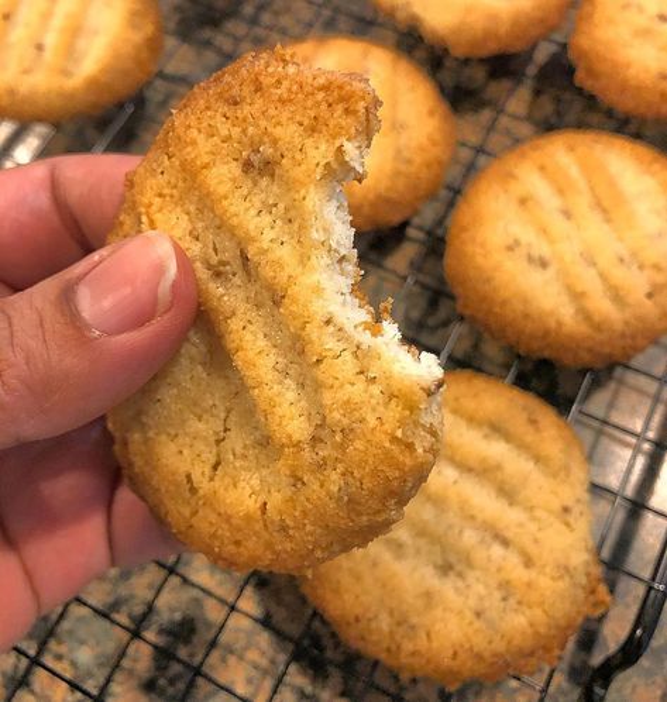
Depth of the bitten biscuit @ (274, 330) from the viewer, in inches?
approx. 7 inches
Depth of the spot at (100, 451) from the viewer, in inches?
approx. 9 inches
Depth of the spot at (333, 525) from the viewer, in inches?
approx. 7 inches
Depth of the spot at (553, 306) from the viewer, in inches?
approx. 10 inches
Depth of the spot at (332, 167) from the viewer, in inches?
approx. 6 inches
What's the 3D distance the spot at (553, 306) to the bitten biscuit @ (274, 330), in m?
approx. 0.09 meters
